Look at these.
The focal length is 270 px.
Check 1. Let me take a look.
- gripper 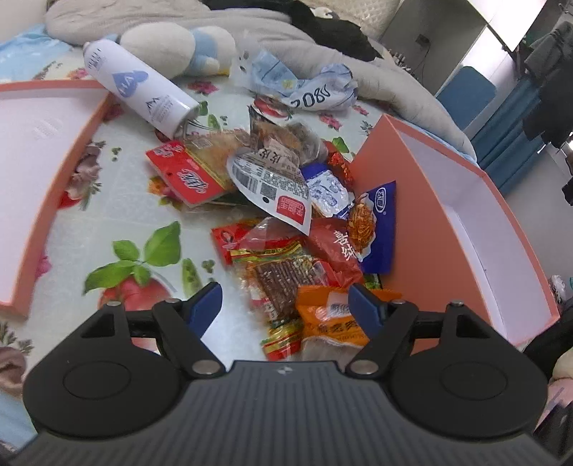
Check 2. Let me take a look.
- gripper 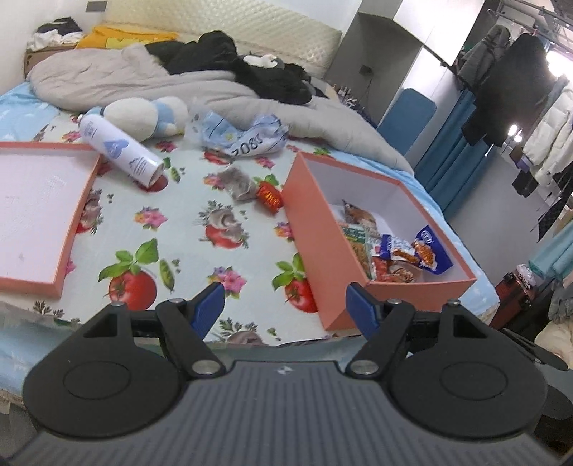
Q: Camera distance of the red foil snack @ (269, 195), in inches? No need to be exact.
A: 21
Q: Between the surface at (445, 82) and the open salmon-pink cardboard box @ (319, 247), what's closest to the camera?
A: open salmon-pink cardboard box @ (319, 247)
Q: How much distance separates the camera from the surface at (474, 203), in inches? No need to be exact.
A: 79
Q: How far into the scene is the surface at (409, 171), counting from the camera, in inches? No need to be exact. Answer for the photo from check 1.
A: 11
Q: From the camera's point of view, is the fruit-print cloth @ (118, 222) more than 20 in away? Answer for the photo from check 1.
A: no
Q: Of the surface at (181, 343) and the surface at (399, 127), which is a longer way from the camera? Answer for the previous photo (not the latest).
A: surface at (399, 127)
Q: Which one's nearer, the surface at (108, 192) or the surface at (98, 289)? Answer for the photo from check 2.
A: surface at (98, 289)
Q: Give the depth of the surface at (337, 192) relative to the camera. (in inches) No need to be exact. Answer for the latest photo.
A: 25
